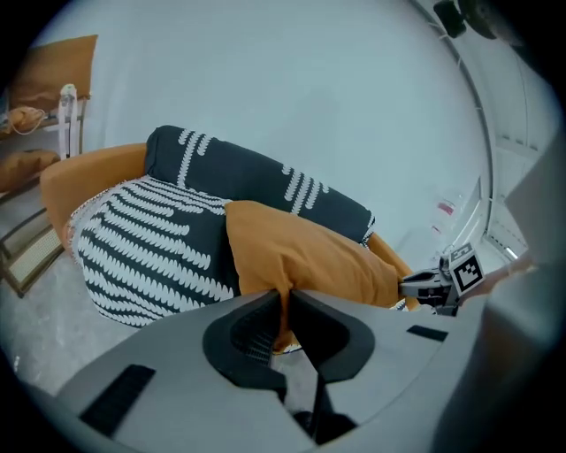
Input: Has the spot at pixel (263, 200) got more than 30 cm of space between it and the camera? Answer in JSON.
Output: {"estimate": true}
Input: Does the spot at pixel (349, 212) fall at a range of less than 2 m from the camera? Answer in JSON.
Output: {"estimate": true}
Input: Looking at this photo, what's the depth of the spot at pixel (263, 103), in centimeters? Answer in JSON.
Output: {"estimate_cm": 55.5}
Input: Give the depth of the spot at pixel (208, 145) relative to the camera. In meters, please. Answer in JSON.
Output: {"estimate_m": 0.588}
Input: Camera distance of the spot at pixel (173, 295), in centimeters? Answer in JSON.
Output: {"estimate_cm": 23.8}
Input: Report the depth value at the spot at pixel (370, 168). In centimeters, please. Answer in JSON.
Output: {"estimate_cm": 77.5}
